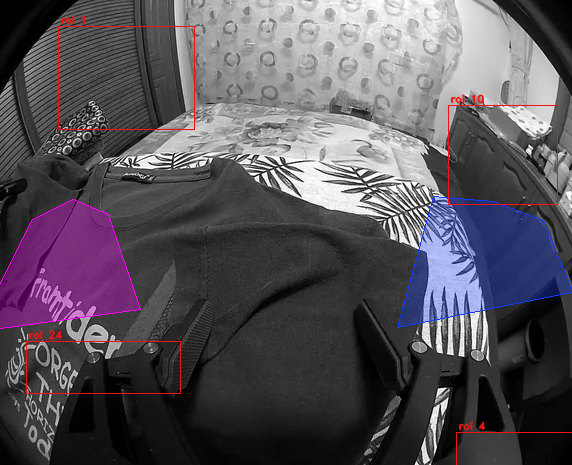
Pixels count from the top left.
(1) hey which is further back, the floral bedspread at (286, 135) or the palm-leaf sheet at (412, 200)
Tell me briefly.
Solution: The floral bedspread, I'd say.
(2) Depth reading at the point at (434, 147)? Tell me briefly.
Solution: Depth: 145.4cm.
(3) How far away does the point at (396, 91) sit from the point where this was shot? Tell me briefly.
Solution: Close to 130.3cm.
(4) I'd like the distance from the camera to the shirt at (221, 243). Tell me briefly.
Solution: I'd say 12.7cm.
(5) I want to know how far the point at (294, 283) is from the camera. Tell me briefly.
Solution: Approximately 11.3cm.
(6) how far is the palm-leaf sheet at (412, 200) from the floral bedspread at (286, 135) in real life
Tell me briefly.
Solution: It's about 79.7cm.
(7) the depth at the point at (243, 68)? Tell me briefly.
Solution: Somewhere near 147.3cm.
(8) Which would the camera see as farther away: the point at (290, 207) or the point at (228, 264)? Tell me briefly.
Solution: The point at (290, 207), I'd say.
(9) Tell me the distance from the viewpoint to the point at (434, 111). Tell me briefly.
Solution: 128.9cm, roughly.
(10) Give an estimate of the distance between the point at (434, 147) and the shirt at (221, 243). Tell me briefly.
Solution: The distance is about 196.0cm.
